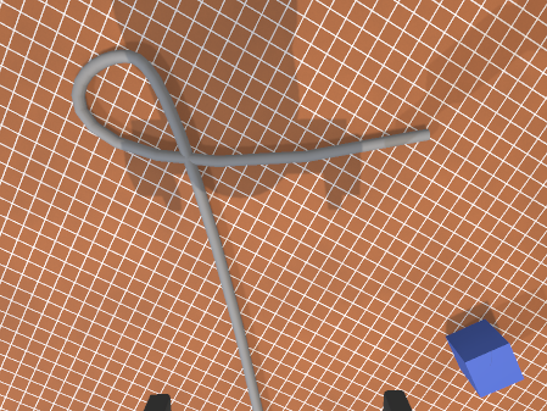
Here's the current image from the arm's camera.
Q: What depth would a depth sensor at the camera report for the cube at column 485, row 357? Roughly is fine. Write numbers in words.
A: Nine inches.
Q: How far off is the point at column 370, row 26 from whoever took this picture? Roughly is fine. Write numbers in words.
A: Eight inches.
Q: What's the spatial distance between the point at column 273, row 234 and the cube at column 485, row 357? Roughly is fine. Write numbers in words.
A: Six inches.
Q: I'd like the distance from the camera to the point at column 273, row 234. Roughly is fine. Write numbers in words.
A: Nine inches.
